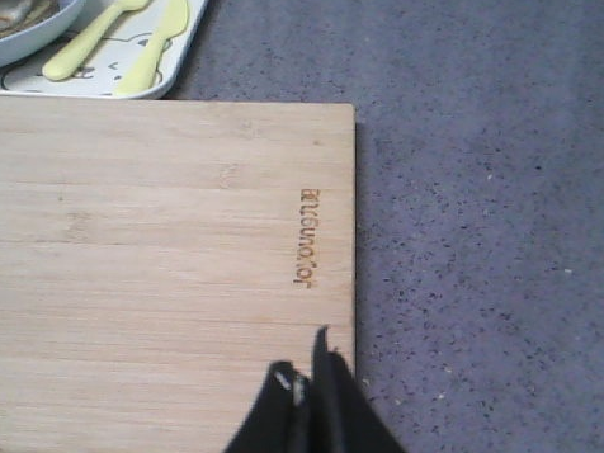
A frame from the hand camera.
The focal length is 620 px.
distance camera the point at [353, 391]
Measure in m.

Depth: 0.098 meters.

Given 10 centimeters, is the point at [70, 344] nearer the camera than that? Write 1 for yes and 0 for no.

0

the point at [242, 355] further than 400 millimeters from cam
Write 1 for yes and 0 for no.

0

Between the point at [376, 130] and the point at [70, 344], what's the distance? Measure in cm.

My estimate is 23.3 centimeters.

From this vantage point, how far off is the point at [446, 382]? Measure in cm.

The point at [446, 382] sits about 27.3 centimeters away.

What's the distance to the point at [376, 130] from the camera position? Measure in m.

It's 0.409 meters away.

